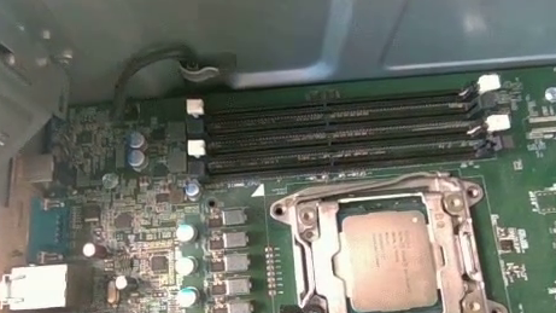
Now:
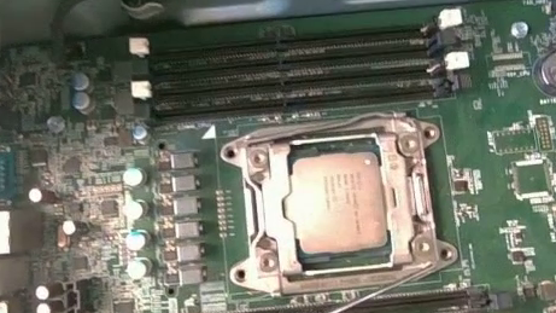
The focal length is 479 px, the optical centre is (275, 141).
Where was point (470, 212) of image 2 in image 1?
[518, 271]
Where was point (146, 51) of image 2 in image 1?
[201, 112]
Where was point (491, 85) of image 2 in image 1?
[529, 146]
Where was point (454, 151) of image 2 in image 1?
[497, 210]
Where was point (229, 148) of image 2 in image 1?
[278, 205]
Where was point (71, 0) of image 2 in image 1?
[138, 64]
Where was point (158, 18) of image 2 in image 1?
[211, 82]
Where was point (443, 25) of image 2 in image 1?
[482, 90]
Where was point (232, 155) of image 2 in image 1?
[280, 212]
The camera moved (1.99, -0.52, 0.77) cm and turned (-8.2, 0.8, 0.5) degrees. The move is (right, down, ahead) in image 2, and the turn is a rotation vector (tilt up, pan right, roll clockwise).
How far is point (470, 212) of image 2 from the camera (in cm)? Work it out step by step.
In image 1: (518, 271)
Lens distortion: small
With the camera's turn undone = (518, 271) rotated by (8.2, -0.8, -0.5) degrees = (504, 197)
Shift in x = 504 − 470 = 34 px
Pixels from centre = 504 − 275 = 229 px
Depth = (focal length × move right − pixels from centre × move ahead) / shift = (479 × 1.99 − 229 × 0.77) / 34 = (953.21 − 176.33) / 34 = 776.88 / 34 = 22.8 cm
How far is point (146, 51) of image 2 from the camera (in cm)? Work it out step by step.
In image 1: (201, 112)
Lens distortion: small
With the camera's turn undone = (201, 112) rotated by (8.2, -0.8, -0.5) degrees = (192, 43)
Shift in x = 192 − 146 = 46 px
Pixels from centre = 192 − 275 = -83 px
Depth = (focal length × move right − pixels from centre × move ahead) / shift = (479 × 1.99 − (-83) × 0.77) / 46 = (953.21 − (-63.91)) / 46 = 1017.12 / 46 = 22.1 cm
